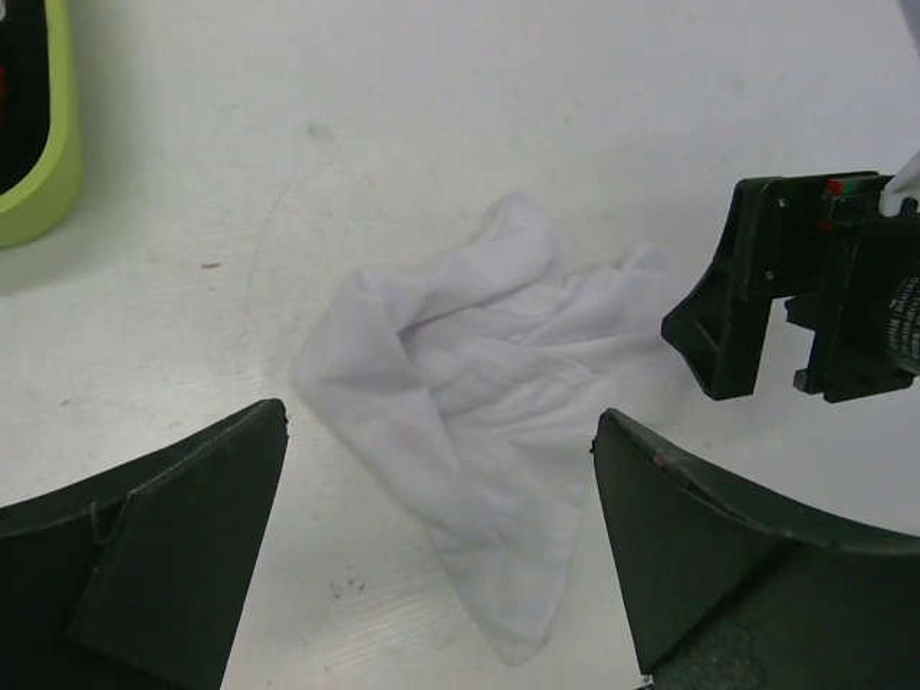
What depth does the camera see the white cloth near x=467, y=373 at?
[A] 40.7 cm [B] 73.6 cm

A

hmm, the white cloth... left of my hand or right?
[A] left [B] right

B

